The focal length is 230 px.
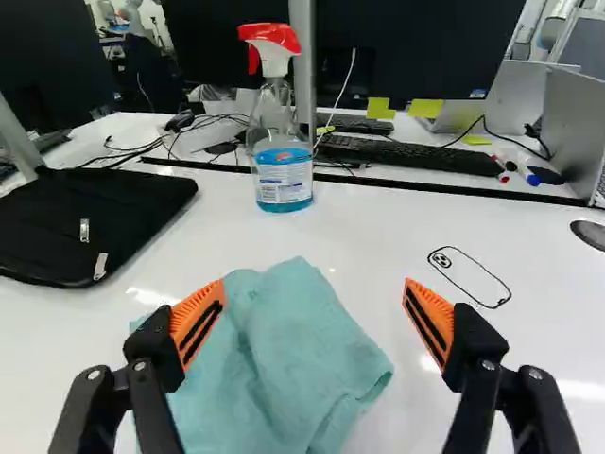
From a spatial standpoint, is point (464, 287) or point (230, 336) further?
point (464, 287)

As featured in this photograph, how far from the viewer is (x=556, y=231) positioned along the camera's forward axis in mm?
384

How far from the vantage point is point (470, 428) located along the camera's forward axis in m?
0.081

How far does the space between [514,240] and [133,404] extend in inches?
19.53

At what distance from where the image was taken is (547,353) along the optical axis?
23.5 centimetres

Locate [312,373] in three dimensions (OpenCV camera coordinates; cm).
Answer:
(0.1, 11.8, 19.3)

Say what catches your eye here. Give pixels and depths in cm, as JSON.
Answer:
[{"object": "white table", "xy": [378, 222], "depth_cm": 40.1}, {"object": "green towel", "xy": [285, 370], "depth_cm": 19.2}, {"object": "spray bottle", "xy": [282, 174], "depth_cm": 37.2}]

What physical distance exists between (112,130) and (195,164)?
19.95 inches

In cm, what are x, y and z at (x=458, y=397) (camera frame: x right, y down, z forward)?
(13.5, 14.9, 20.5)

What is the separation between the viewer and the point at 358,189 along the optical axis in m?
0.486

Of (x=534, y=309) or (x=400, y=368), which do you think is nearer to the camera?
(x=400, y=368)

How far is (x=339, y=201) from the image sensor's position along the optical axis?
451 millimetres

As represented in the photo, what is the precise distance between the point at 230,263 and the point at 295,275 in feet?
0.352

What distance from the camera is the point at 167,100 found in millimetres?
2995

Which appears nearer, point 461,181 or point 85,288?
point 85,288

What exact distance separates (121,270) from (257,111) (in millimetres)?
293

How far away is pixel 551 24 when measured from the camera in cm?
169.4

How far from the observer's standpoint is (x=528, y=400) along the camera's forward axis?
0.302 feet
